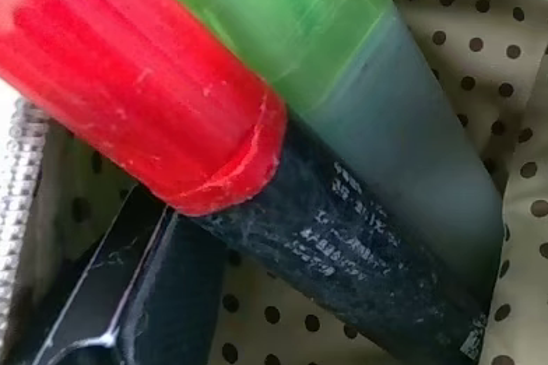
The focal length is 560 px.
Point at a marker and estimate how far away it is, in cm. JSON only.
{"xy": [51, 4], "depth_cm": 5.0}
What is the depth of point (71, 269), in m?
0.065
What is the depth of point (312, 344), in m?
0.107
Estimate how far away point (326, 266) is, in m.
0.073
